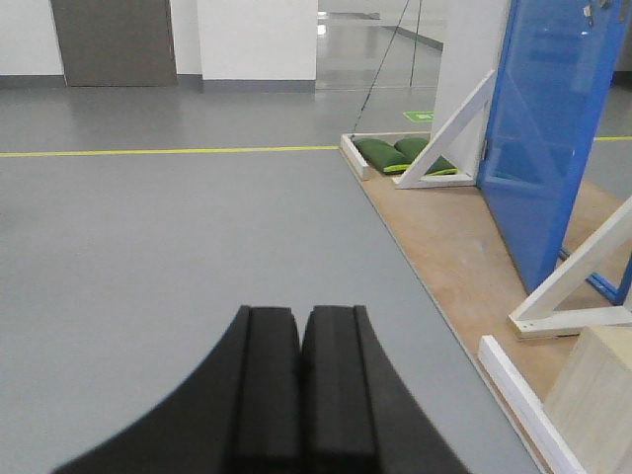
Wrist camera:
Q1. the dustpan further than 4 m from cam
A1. Not in this picture.

Q2. Which sits further from the lens, the spot at pixel [157, 108] or the spot at pixel [120, 410]?
A2. The spot at pixel [157, 108].

Q3. Say whether the spot at pixel [321, 199] is located less than 1.4 m from the camera that shot this.
A3. Nope.

